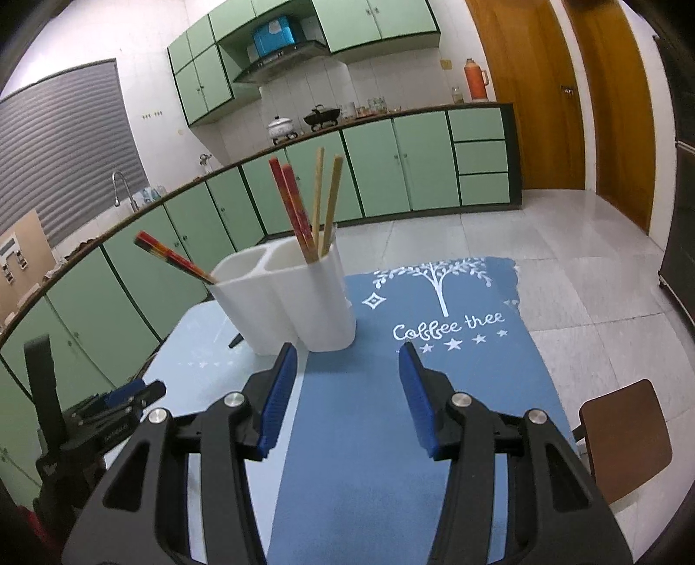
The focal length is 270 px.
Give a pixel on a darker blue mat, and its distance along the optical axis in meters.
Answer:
[391,435], 0.204 meters

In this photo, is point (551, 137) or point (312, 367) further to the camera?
point (551, 137)

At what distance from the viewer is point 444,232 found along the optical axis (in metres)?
1.599

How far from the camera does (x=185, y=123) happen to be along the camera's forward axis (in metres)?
1.896

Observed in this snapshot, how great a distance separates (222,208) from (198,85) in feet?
4.412

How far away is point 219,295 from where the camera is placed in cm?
26.9

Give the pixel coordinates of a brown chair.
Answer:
(621, 439)

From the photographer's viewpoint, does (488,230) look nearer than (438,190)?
Yes

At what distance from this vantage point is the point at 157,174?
170.4 centimetres

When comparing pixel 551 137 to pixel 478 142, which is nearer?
pixel 478 142

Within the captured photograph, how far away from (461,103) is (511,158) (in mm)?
502

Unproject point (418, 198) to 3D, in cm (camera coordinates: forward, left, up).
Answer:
(179.8, -50.5, 61.7)

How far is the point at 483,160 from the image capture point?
1480mm

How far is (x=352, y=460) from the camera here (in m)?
0.192

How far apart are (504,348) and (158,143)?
2.671 meters

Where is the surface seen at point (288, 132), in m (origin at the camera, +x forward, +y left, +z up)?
(1.947, 0.506, 1.283)

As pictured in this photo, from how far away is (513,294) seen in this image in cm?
33.9

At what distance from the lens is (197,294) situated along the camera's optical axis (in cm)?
156.8

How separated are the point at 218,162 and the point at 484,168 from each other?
2.505m
